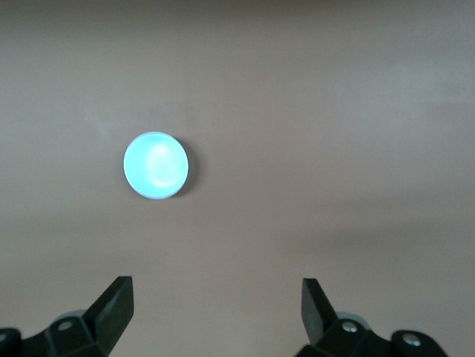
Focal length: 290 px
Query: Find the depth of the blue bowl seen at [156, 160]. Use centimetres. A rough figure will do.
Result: ~56cm
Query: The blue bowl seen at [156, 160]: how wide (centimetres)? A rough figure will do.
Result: ~12cm
